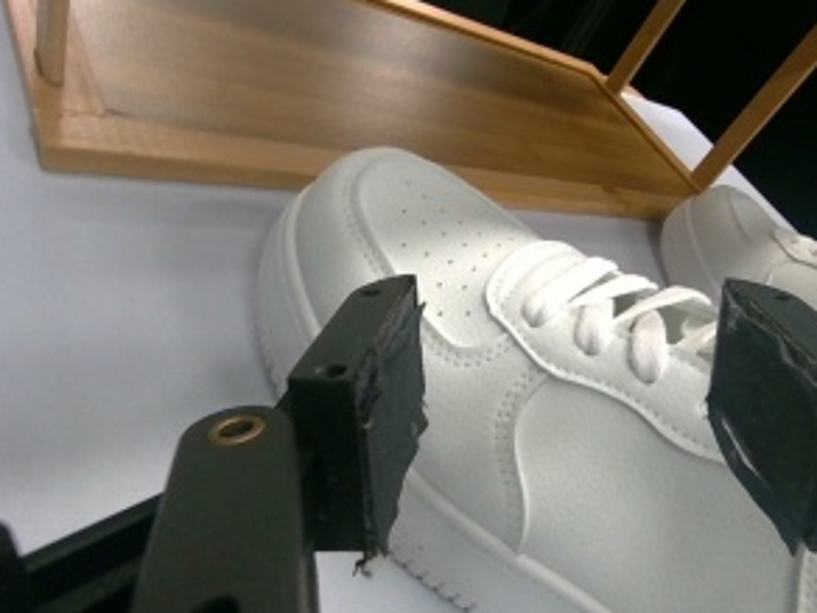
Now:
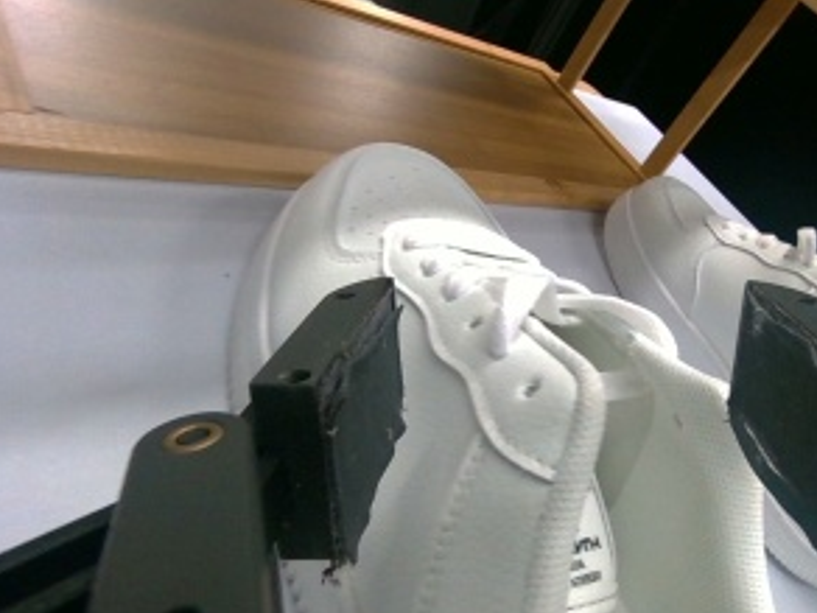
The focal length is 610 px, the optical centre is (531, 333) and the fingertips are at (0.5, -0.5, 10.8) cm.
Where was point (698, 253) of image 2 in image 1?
[767, 269]
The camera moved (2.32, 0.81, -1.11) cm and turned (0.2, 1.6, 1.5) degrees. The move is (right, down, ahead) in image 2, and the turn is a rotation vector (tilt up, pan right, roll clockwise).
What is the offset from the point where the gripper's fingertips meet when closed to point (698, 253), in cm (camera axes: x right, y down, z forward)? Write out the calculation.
Same point in image 1: (767, 269)
Lens distortion: small
With the camera's turn undone = (767, 269) rotated by (-0.2, -1.6, -1.5) degrees = (746, 266)
Parallax in x = 746 - 698 = 48 px
Pixels from centre = 746 - 531 = 215 px
Depth = (focal length * move right - pixels from centre * move ahead) / parallax = (610 * 2.32 - 215 * (-1.11)) / 48 = (1415.2 - (-238.65)) / 48 = 1653.85 / 48 = 34.5 cm
Right of the camera = (x - centre x) * depth / focal length = (698 - 531) * 34.5 / 610 = 9.4 cm
Down from the camera = (y - centre y) * depth / focal length = (253 - 333) * 34.5 / 610 = -4.5 cm
Offset = (right, down, depth) - fingertips = (9.4, -4.5, 34.5) - (0.5, -0.5, 10.8) = (8.9, -4.0, 23.7) cm
Between the fingers? no
